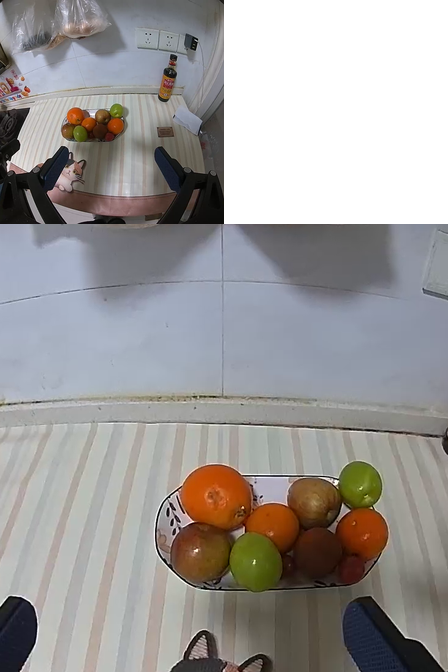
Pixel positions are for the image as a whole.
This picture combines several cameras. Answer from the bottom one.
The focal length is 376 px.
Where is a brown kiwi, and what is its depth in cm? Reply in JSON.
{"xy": [317, 553], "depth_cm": 37.8}
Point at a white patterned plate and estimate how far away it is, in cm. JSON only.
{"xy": [170, 512], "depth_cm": 45.9}
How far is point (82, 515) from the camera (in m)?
0.490
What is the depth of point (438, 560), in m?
0.412
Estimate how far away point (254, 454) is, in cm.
53.7
